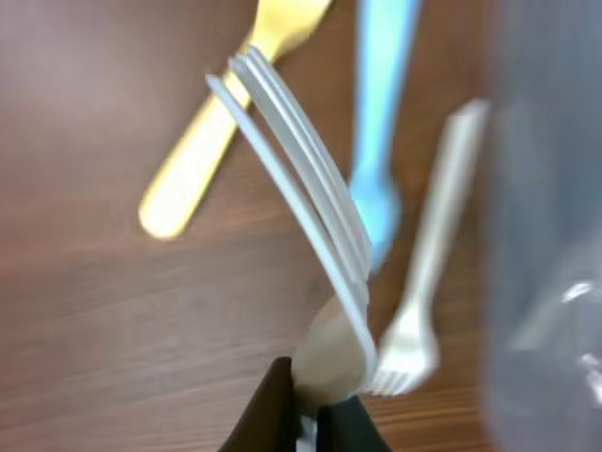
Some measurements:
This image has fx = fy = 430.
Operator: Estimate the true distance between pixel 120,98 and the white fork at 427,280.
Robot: approximately 6.5 inches
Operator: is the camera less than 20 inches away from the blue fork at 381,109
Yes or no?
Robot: yes
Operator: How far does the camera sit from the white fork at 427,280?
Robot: approximately 8.4 inches
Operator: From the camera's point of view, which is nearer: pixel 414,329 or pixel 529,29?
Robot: pixel 529,29
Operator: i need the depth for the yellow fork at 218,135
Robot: approximately 6.9 inches
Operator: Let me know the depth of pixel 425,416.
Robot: approximately 10.0 inches
